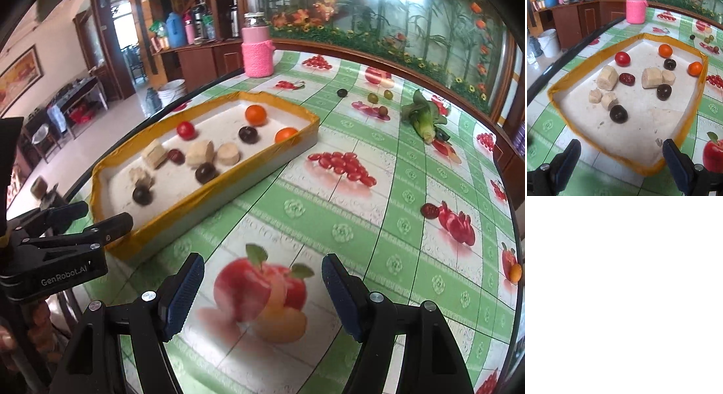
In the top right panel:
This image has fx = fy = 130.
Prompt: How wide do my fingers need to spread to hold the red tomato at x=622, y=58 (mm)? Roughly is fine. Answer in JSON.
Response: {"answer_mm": 31}

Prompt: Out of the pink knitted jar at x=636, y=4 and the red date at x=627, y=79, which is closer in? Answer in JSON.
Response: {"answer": "red date"}

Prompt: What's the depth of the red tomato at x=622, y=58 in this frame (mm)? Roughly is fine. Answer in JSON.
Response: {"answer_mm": 244}

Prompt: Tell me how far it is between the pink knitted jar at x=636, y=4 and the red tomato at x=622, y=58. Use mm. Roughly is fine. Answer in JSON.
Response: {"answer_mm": 303}

